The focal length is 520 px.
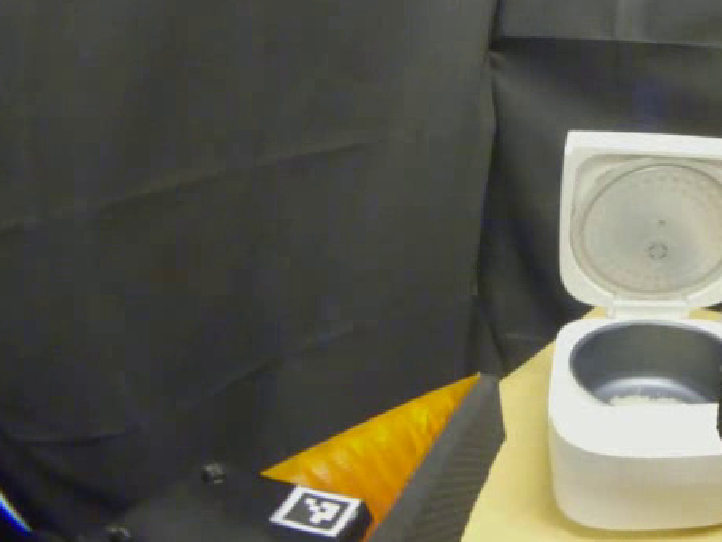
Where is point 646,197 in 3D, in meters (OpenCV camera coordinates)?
(0.327, -0.092, 0.507)

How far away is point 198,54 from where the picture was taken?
0.693m

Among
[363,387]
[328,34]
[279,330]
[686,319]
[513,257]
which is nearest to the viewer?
[686,319]

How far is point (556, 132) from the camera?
3.273 feet

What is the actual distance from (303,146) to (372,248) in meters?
0.270

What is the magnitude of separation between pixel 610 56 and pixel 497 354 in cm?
92.2

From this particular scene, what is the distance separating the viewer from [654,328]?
0.576 meters

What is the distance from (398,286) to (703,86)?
0.780 m

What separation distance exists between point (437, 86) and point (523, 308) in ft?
2.210

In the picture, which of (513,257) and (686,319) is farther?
(513,257)

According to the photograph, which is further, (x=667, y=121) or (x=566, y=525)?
(x=667, y=121)

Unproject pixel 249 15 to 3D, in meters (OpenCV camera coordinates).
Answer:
(-0.223, -0.423, 0.714)

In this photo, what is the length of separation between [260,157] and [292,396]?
504 mm

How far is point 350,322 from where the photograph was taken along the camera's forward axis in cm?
102.9

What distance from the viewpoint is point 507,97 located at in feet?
3.474

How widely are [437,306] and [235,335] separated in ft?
1.611

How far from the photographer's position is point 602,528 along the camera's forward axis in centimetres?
44.6

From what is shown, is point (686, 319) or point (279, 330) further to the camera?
point (279, 330)

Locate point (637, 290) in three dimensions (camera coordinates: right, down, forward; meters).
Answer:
(0.353, 0.039, 0.588)

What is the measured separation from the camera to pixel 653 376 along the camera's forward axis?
58.8 centimetres

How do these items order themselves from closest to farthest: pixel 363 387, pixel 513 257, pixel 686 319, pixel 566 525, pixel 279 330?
pixel 566 525 → pixel 686 319 → pixel 279 330 → pixel 363 387 → pixel 513 257

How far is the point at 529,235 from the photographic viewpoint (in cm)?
115.1

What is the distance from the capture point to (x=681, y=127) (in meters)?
0.791
